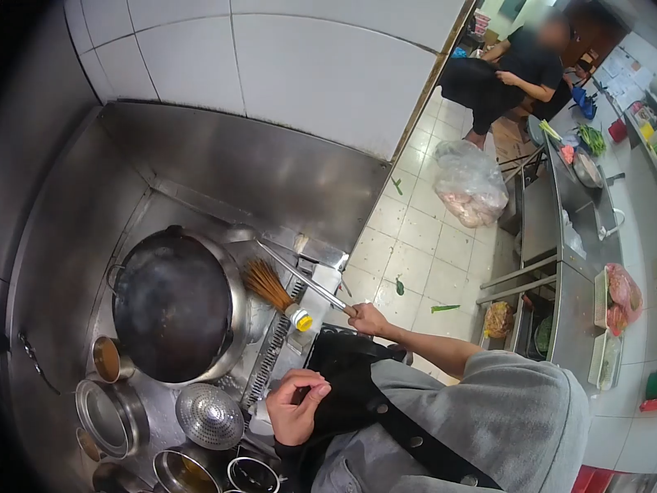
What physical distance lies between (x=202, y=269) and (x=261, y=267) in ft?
0.662

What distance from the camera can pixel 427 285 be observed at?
5.353 ft

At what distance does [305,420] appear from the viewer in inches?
11.59

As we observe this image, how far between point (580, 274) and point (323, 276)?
1278mm

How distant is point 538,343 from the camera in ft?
2.985

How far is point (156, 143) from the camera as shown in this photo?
34.70 inches

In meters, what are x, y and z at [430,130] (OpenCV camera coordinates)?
(1.006, -1.191, 2.224)

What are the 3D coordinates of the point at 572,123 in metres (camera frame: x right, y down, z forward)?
(2.575, -1.393, 1.492)

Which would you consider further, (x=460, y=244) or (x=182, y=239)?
(x=460, y=244)

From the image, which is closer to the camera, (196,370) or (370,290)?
(196,370)

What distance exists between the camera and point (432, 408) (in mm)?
208

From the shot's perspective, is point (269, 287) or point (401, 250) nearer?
point (269, 287)

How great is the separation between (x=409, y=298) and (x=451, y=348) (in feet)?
3.994

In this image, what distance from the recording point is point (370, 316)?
0.637 meters

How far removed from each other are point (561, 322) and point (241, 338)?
1280 millimetres

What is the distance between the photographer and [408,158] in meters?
2.044

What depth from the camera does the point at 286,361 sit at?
27.37 inches

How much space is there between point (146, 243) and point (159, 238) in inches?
2.46

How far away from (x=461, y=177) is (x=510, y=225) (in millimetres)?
641

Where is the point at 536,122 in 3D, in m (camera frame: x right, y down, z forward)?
(1.750, -1.107, 1.423)

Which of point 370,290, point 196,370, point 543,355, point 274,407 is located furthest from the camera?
point 370,290

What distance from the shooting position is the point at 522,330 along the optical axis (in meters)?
1.006

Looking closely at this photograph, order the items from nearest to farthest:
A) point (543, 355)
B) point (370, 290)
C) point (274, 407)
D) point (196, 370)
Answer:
1. point (274, 407)
2. point (196, 370)
3. point (543, 355)
4. point (370, 290)
